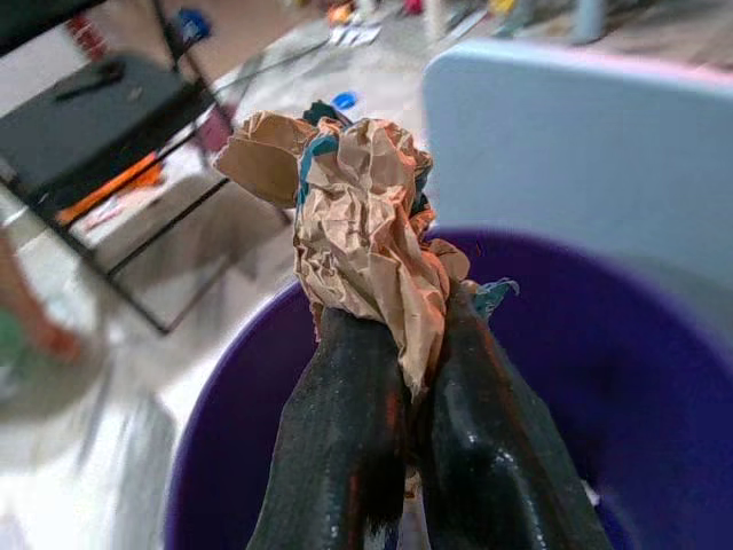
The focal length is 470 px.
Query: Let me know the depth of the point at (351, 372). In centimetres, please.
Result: It's about 6.3 cm away.
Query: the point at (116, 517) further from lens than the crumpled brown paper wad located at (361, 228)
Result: yes
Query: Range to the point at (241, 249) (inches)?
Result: I'd say 46.0 in.
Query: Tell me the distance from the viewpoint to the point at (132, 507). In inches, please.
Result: I'd say 32.7 in.
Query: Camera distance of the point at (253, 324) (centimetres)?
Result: The camera is 28.3 cm from the point at (253, 324).
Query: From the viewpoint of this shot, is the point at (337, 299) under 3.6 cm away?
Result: no
